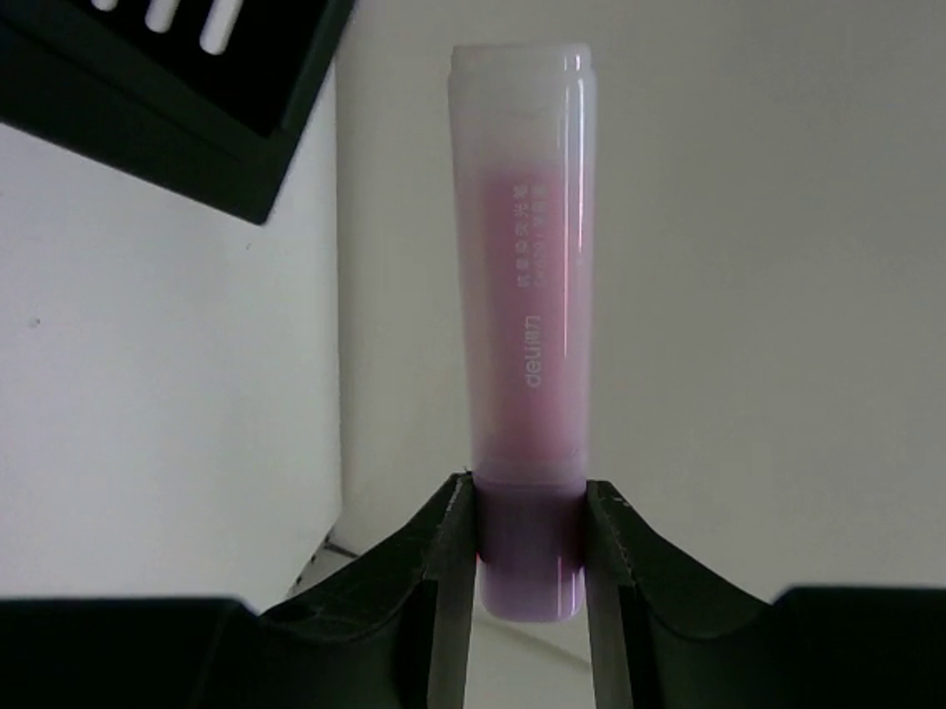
The pink highlighter is approximately 2.3 cm in width.
The overall length of the pink highlighter works out to 11.0 cm.
The pink highlighter appears at a camera distance of 11.4 cm.
